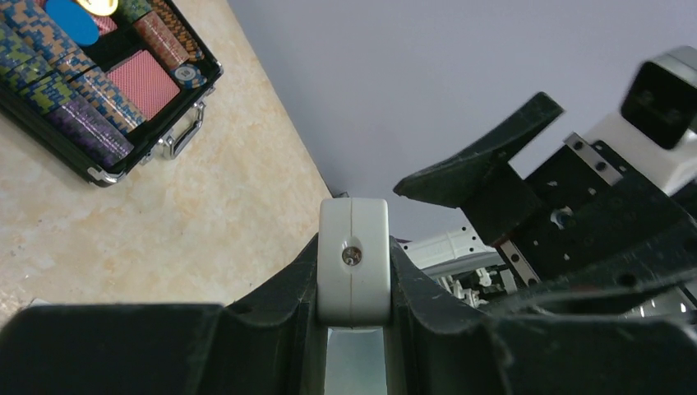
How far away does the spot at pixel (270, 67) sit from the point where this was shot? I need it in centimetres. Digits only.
82.9

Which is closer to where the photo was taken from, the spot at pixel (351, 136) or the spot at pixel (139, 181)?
spot at pixel (139, 181)

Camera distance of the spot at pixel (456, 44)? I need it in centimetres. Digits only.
72.2

